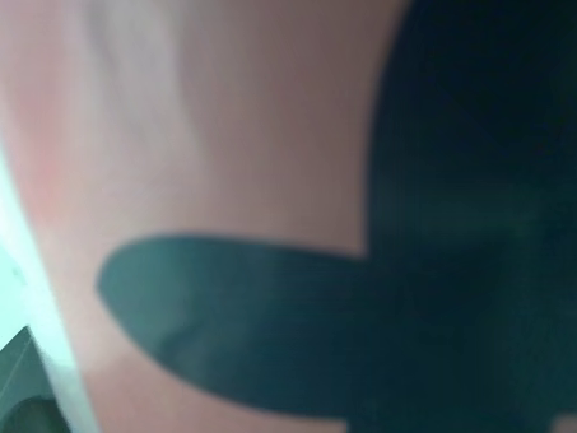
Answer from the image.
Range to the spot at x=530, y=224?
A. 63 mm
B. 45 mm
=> A
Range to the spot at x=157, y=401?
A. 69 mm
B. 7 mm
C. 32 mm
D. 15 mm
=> A
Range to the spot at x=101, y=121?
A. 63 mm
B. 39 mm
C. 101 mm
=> A
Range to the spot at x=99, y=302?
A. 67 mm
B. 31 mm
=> A
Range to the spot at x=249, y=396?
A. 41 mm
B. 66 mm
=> B
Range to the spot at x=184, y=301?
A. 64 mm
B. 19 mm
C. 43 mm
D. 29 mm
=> A
